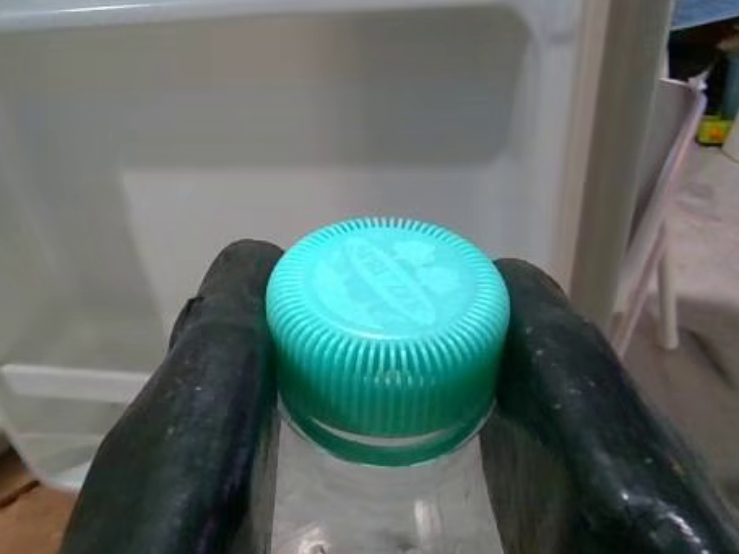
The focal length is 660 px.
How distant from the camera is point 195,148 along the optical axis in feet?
1.241

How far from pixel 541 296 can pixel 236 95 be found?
300mm

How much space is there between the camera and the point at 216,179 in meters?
0.390

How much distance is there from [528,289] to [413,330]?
1.9 centimetres

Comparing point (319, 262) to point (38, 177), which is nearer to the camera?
point (319, 262)

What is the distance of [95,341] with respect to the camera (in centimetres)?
48.8

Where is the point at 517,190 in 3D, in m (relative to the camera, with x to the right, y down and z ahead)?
(0.073, -0.043, 0.325)

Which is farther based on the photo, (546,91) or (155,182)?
(155,182)

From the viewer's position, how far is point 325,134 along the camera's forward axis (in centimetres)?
35.2

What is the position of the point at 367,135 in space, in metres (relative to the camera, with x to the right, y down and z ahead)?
(-0.001, -0.076, 0.347)

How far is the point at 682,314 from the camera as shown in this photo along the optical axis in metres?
1.037

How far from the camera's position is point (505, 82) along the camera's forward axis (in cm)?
30.8

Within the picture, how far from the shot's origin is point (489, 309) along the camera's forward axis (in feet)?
0.258

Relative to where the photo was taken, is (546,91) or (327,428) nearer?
(327,428)

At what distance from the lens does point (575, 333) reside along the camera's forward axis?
74mm

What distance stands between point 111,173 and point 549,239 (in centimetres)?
27.2

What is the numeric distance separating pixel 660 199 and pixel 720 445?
0.441 meters

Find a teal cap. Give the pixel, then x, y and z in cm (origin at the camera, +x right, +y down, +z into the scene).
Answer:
(387, 311), at (0.2, 0.4, 7.7)
